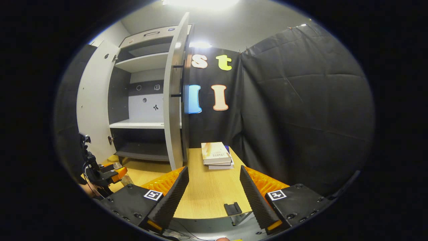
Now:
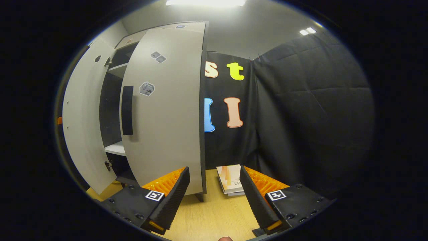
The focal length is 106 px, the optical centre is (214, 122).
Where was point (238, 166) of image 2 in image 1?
[221, 143]
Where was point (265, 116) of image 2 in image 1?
[248, 101]
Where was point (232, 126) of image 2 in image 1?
[217, 109]
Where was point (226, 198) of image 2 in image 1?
[206, 171]
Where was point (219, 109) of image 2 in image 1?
[206, 95]
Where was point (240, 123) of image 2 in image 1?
[226, 107]
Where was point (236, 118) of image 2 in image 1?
[222, 103]
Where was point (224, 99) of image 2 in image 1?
[212, 86]
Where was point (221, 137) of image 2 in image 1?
[207, 118]
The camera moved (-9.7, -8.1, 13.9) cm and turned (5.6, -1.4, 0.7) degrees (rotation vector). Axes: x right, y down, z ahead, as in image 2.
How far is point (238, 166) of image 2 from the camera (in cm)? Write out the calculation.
Match in image 1: (221, 143)
Lens distortion: too large to triangulate
Depth by eye: about 69.5 cm
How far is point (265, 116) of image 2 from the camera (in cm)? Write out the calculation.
Match in image 1: (248, 101)
Lens distortion: too large to triangulate
Depth by eye: about 90.1 cm
